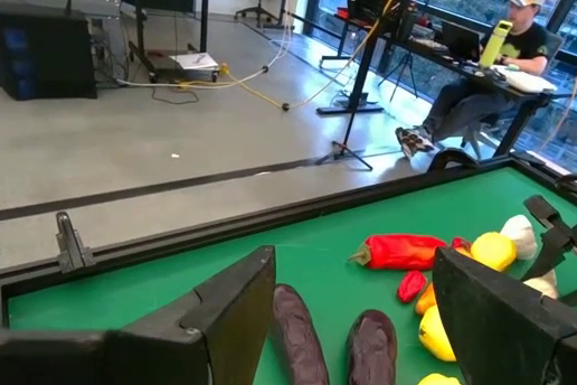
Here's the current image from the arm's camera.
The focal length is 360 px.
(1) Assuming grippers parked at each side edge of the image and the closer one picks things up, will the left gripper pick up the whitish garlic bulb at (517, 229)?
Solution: no
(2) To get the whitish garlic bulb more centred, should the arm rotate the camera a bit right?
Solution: yes
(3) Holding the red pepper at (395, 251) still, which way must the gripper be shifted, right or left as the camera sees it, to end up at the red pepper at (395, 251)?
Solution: right
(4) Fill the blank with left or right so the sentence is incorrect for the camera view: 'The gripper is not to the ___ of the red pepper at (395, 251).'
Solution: left
